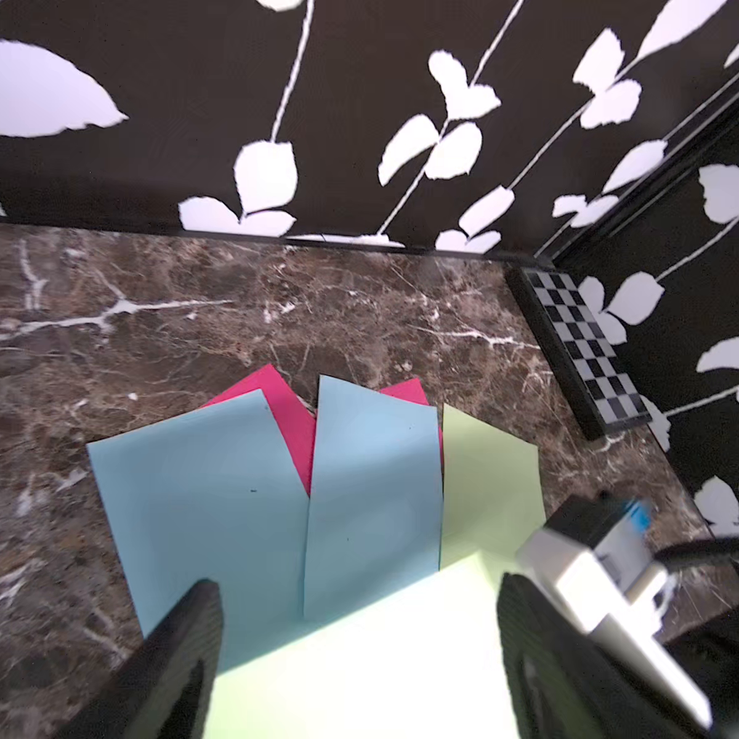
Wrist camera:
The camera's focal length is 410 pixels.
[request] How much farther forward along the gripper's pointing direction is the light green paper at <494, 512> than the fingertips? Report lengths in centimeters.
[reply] 28.1
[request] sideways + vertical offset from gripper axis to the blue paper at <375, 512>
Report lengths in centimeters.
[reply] 2.0 to the right and 21.6 down
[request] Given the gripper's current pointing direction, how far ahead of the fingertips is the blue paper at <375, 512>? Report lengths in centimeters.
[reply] 23.2
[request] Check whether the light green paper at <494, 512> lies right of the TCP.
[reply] yep
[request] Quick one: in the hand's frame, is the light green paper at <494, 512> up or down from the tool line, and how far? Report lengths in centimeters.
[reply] 26.7 down
